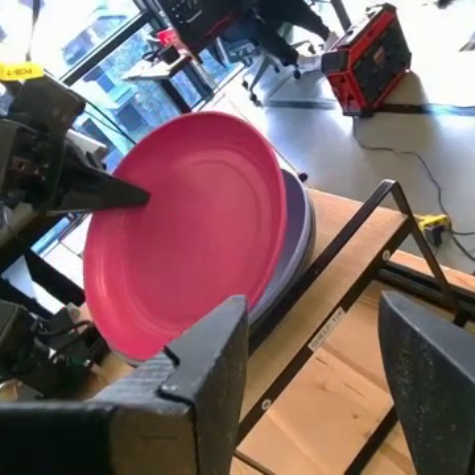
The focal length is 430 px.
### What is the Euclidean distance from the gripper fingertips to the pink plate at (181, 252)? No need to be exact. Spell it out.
eleven inches

